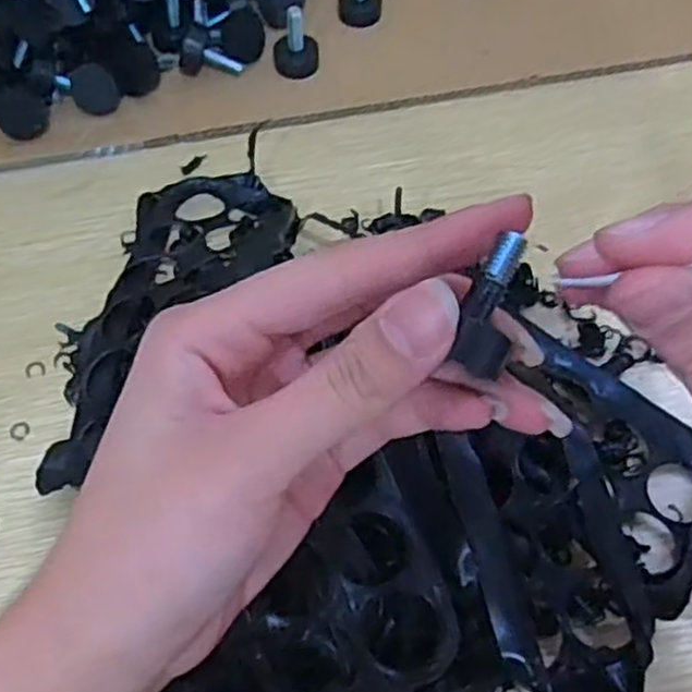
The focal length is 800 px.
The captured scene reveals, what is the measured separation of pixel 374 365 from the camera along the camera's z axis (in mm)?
178

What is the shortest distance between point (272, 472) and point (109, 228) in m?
0.246

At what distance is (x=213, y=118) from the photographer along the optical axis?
0.431 m

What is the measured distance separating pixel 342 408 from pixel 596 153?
30.3 centimetres

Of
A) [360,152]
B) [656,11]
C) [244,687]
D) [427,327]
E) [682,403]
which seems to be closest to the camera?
[427,327]

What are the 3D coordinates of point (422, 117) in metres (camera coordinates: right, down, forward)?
(0.040, -0.121, 0.438)

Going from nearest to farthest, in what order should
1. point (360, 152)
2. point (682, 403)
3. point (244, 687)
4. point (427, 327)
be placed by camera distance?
1. point (427, 327)
2. point (244, 687)
3. point (682, 403)
4. point (360, 152)

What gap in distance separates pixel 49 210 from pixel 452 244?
27.0cm

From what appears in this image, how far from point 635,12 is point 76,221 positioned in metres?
0.346

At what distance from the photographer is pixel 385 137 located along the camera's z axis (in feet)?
1.406

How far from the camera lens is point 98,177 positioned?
406mm

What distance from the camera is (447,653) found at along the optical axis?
24.8 cm

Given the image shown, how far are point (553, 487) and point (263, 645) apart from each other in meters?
0.119

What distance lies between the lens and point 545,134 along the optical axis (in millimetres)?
433

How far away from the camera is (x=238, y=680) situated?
248 mm

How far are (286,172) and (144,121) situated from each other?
0.270 feet

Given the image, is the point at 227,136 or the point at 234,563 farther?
the point at 227,136

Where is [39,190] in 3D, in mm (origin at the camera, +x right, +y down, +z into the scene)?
(-154, -78, 402)

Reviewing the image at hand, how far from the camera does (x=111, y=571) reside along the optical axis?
0.180m

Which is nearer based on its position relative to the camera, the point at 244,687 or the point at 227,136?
the point at 244,687

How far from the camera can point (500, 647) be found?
0.856 ft

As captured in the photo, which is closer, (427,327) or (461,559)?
(427,327)

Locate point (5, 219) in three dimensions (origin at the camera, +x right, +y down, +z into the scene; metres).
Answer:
(-0.167, -0.062, 0.392)
